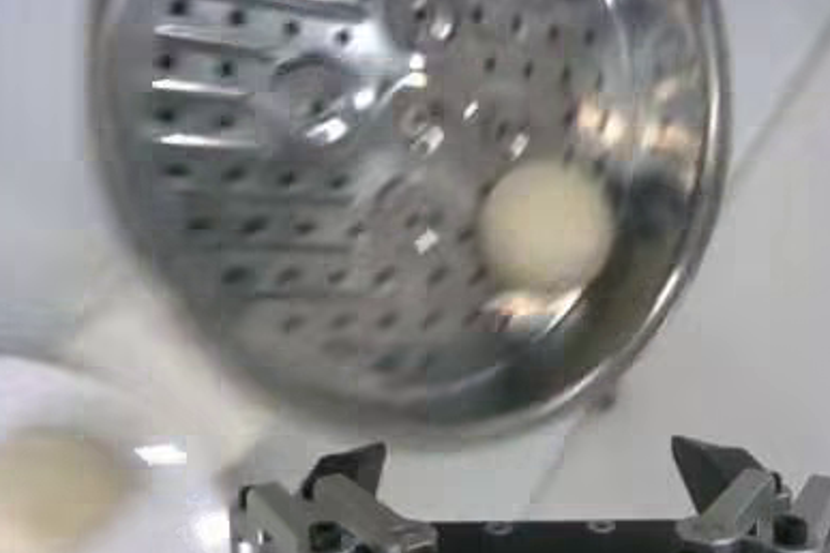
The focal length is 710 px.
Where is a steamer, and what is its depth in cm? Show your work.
Pixel: (303, 144)
Opposite edges: (99, 168), (725, 168)
Size in pixels = 725 − 99 = 626 px
Physical size ≈ 28.6 cm
Depth = focal length × physical size / size in pixels = 710 × 28.6 / 626 = 32.4 cm
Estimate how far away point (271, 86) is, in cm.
31.1
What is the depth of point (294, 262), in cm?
32.6
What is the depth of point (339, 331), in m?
0.34
